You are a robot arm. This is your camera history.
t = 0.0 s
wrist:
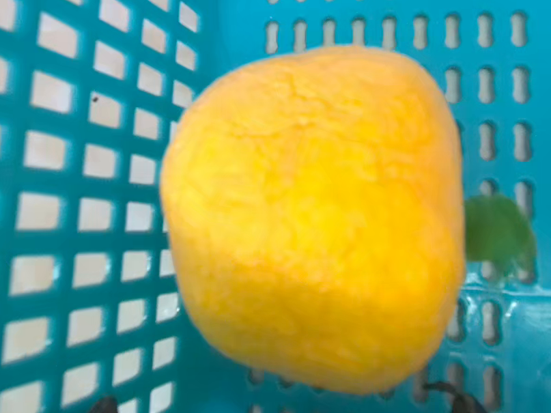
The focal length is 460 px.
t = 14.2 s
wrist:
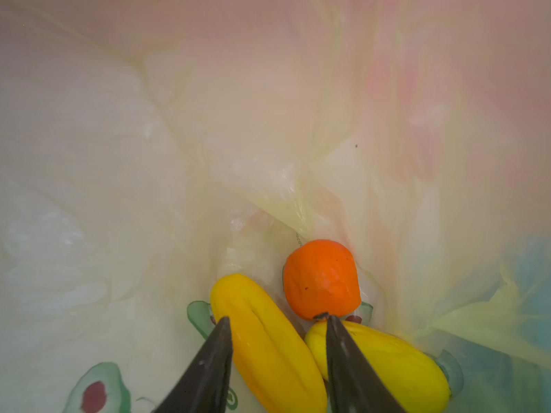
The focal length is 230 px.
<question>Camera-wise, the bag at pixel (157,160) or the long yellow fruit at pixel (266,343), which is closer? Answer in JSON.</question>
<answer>{"answer": "long yellow fruit"}</answer>
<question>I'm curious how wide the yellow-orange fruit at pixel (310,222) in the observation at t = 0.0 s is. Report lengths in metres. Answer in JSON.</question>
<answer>{"answer_m": 0.050}</answer>
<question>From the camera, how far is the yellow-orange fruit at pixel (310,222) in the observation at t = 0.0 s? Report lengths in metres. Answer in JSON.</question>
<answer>{"answer_m": 0.070}</answer>
